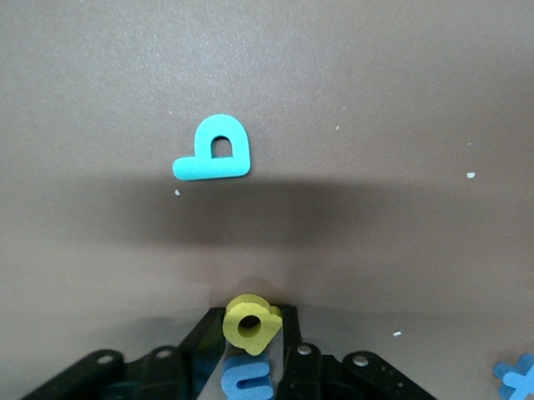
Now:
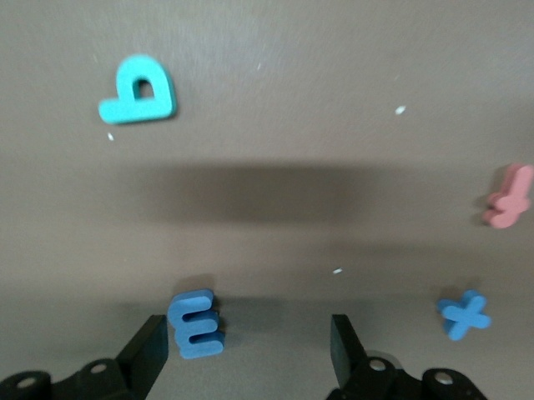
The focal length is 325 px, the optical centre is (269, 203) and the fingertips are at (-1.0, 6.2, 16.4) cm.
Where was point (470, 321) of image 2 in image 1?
[529, 388]
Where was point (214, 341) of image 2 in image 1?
[263, 386]
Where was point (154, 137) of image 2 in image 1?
[224, 193]
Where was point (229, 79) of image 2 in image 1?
[306, 138]
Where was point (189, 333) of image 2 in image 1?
[238, 377]
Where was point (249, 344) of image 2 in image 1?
out of view
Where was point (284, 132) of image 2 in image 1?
[355, 190]
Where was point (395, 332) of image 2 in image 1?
[450, 397]
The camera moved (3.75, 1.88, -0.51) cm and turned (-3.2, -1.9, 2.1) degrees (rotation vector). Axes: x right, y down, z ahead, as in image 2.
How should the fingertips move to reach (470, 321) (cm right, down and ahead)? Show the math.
Match in image 1: (529, 388)
Lens distortion: small
Without the rotation = (529, 388) rotated by (3.2, 1.9, -2.1) degrees = (546, 360)
Parallax in x = 546 - 470 = 76 px
Pixels from centre = 546 - 269 = 277 px
Depth = (focal length * move right - pixels from centre * move ahead) / parallax = (325 * 3.75 - 277 * (-0.51)) / 76 = (1218.75 - (-141.27)) / 76 = 1360.02 / 76 = 17.9 cm
Right of the camera ≈ 11.2 cm
Down from the camera ≈ 6.6 cm
Offset = (right, down, depth) - fingertips = (11.2, 6.6, 17.9) - (-1.0, 6.2, 16.4) = (12.2, 0.4, 1.5) cm
Between the fingers? no
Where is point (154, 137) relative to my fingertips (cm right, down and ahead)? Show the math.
Match in image 1: (224, 193)
Lens distortion: small
Without the rotation = (224, 193) rotated by (3.2, 1.9, -2.1) degrees = (234, 176)
Parallax in x = 234 - 154 = 80 px
Pixels from centre = 234 - 269 = -35 px
Depth = (focal length * move right - pixels from centre * move ahead) / parallax = (325 * 3.75 - (-35) * (-0.51)) / 80 = (1218.75 - 17.85) / 80 = 1200.9 / 80 = 15.0 cm
Right of the camera = (x - centre x) * depth / focal length = (154 - 269) * 15.0 / 325 = -5.3 cm
Down from the camera = (y - centre y) * depth / focal length = (137 - 203) * 15.0 / 325 = -3.0 cm
Offset = (right, down, depth) - fingertips = (-5.3, -3.0, 15.0) - (-1.0, 6.2, 16.4) = (-4.3, -9.2, -1.4) cm
Between the fingers? no
